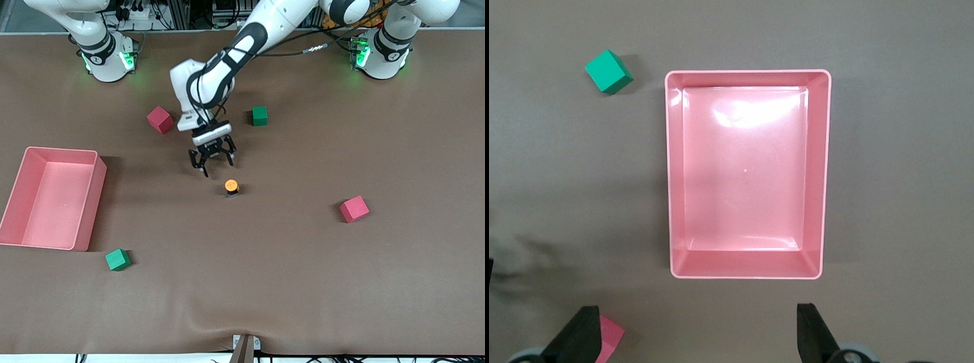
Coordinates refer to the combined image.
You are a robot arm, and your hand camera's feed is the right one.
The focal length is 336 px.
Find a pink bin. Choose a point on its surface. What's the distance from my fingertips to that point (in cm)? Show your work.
Where the fingertips would meet: at (699, 308), depth ≈ 16.4 cm
Pink bin: at (745, 270), depth ≈ 55.0 cm
Forward = object depth − fingertip depth = 55.0 − 16.4 = 38.6 cm
Right of the fingertips ≈ 5.1 cm
Down from the fingertips ≈ 7.8 cm
Straight-line distance = √(forward² + right² + down²) = √(38.6² + 5.1² + 7.8²) = 39.7 cm
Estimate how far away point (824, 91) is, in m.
0.500
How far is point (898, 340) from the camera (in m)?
0.645
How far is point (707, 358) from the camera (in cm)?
67.2
